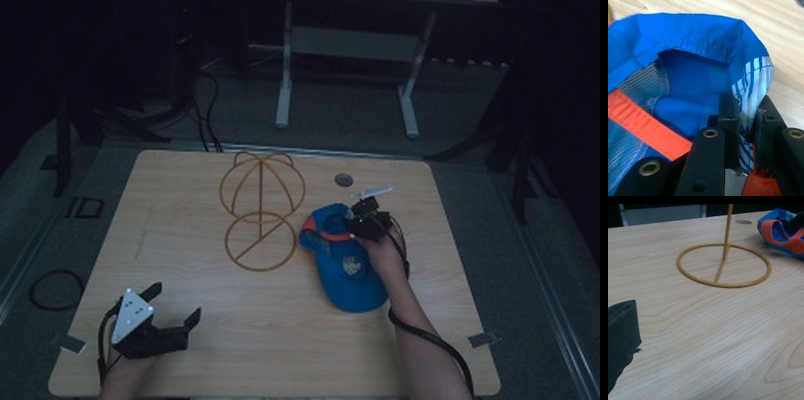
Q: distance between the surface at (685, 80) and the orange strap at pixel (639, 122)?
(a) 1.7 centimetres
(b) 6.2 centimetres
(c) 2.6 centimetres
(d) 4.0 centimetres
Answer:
d
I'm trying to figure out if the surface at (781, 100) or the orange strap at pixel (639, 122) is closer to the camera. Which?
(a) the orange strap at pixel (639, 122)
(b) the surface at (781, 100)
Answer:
a
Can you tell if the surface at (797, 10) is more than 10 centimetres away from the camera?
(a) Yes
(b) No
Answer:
a
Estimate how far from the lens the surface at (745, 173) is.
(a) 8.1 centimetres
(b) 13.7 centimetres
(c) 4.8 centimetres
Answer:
a
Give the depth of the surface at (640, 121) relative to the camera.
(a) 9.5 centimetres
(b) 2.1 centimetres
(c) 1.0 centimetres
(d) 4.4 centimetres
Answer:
a
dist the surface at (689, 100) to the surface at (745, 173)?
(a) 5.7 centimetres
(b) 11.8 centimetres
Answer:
a
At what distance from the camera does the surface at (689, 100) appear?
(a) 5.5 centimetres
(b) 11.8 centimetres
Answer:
b
